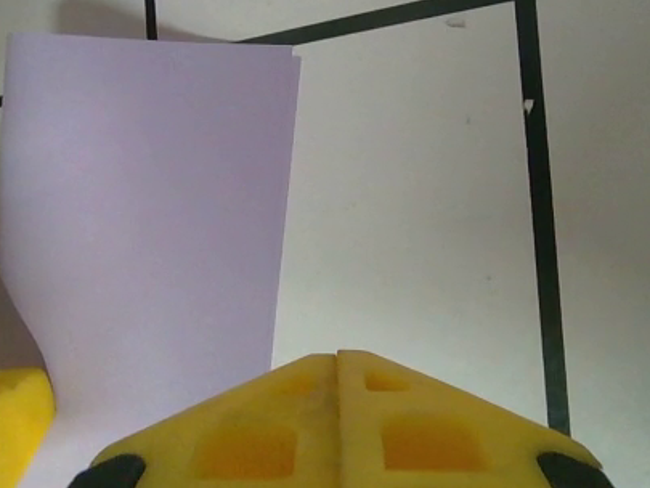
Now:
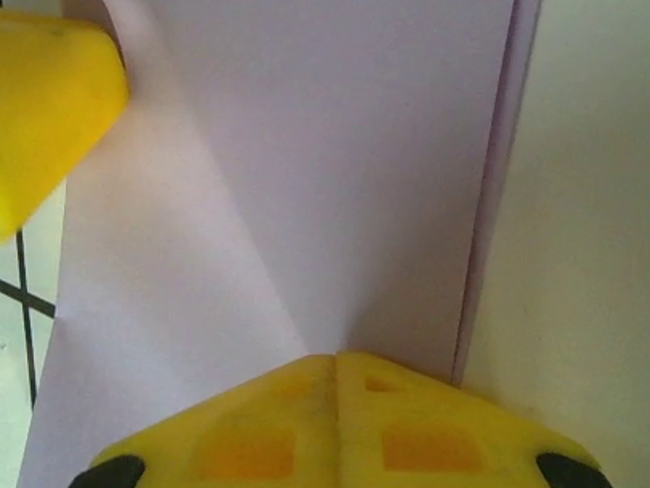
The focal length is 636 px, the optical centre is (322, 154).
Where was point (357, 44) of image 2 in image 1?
[198, 209]
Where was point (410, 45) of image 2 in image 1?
[224, 211]
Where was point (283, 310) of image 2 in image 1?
[164, 366]
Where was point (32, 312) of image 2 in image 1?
out of view
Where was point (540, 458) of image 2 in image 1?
on the gripper
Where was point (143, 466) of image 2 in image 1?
on the gripper
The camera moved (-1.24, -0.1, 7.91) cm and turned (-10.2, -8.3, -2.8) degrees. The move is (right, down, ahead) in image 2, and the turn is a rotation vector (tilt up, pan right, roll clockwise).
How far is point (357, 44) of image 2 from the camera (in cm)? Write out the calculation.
Same point in image 1: (198, 209)
Lens distortion: small
With the camera's turn undone = (198, 209) rotated by (10.2, 8.3, 2.8) degrees = (292, 92)
Disparity in x = 292 − 357 = -65 px
Pixels from centre = 292 − 322 = -30 px
Depth = (focal length × move right − pixels from centre × move ahead) ÷ disparity = (636 × (-1.24) − (-30) × 7.91) ÷ (-65) = (-788.64 − (-237.3)) ÷ (-65) = -551.34 ÷ (-65) = 8.5 cm
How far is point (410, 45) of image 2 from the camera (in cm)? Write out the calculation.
Same point in image 1: (224, 211)
Lens distortion: small
With the camera's turn undone = (224, 211) rotated by (10.2, 8.3, 2.8) degrees = (317, 95)
Disparity in x = 317 − 410 = -93 px
Pixels from centre = 317 − 322 = -5 px
Depth = (focal length × move right − pixels from centre × move ahead) ÷ disparity = (636 × (-1.24) − (-5) × 7.91) ÷ (-93) = (-788.64 − (-39.55)) ÷ (-93) = -749.09 ÷ (-93) = 8.1 cm
